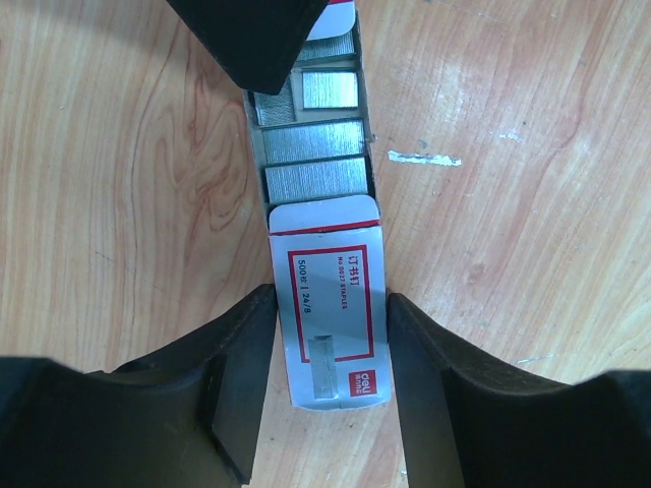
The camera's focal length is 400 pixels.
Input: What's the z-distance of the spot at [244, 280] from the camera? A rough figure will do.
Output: about 15 cm
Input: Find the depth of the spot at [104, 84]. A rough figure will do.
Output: about 13 cm
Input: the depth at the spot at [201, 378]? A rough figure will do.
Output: about 7 cm
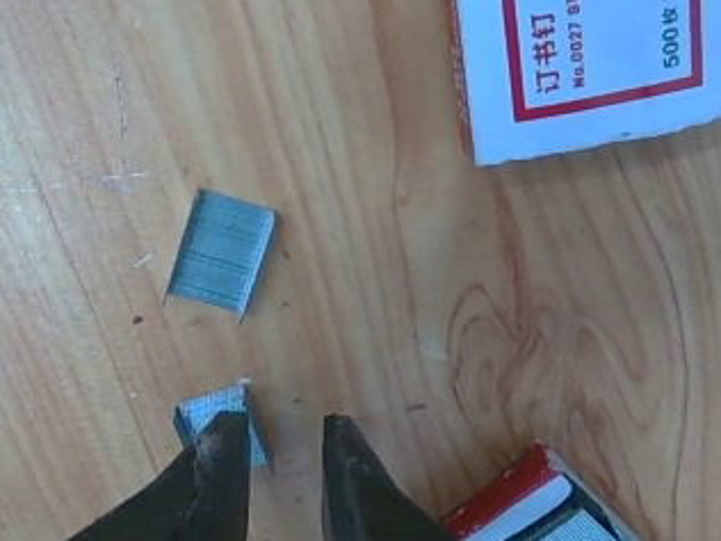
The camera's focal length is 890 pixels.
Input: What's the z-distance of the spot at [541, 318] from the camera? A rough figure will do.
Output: about 15 cm
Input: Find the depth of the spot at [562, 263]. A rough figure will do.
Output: about 15 cm
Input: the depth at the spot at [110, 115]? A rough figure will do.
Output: about 13 cm
